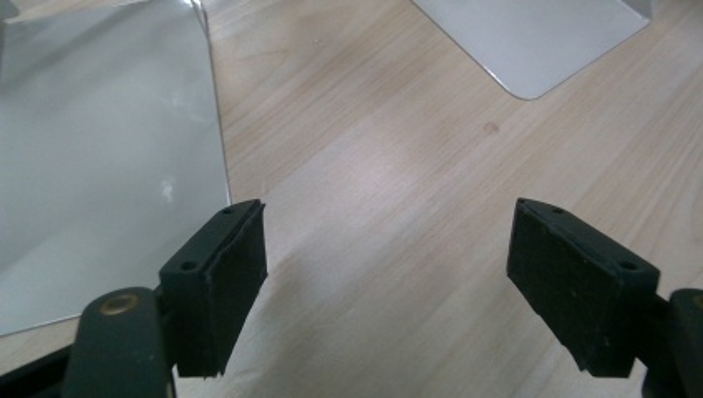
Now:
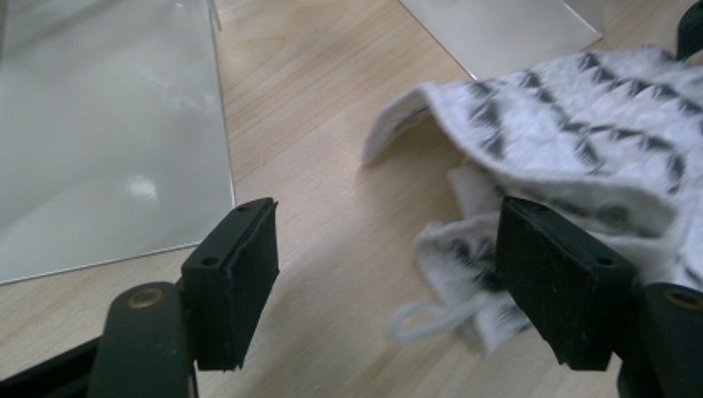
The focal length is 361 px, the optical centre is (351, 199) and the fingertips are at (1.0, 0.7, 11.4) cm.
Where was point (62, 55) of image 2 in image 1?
[57, 86]
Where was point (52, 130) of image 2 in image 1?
[49, 164]
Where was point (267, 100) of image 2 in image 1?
[269, 120]
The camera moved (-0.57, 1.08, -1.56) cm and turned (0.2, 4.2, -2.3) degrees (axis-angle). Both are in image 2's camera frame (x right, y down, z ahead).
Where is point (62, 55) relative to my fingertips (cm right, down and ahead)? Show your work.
In image 1: (57, 86)
Lens distortion: small
Corrected for the turn = (57, 86) rotated by (-0.2, -4.2, 2.3) degrees = (16, 67)
Disparity in x = 16 - 62 = -46 px
Pixels from centre = 16 - 351 = -335 px
Depth = (focal length * move right - pixels from centre * move ahead) / disparity = (361 * (-0.57) - (-335) * (-1.56)) / (-46) = (-205.77 - 522.6) / (-46) = -728.37 / (-46) = 15.8 cm
Right of the camera ≈ -12.8 cm
Down from the camera ≈ -6.4 cm
From the fingertips = (right, down, depth) - fingertips = (-12.8, -6.4, 15.8) - (1.0, 0.7, 11.4) = (-13.8, -7.1, 4.4) cm
Between the fingers? no
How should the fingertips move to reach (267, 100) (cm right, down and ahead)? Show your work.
In image 1: (269, 120)
Lens distortion: small
Corrected for the turn = (269, 120) rotated by (-0.2, -4.2, 2.3) degrees = (244, 116)
Disparity in x = 244 - 267 = -23 px
Pixels from centre = 244 - 351 = -107 px
Depth = (focal length * move right - pixels from centre * move ahead) / disparity = (361 * (-0.57) - (-107) * (-1.56)) / (-23) = (-205.77 - 166.92) / (-23) = -372.69 / (-23) = 16.2 cm
Right of the camera = (x - centre x) * depth / focal length = (267 - 351) * 16.2 / 361 = -3.8 cm
Down from the camera = (y - centre y) * depth / focal length = (100 - 199) * 16.2 / 361 = -4.4 cm
From the fingertips = (right, down, depth) - fingertips = (-3.8, -4.4, 16.2) - (1.0, 0.7, 11.4) = (-4.8, -5.1, 4.8) cm
Between the fingers? no
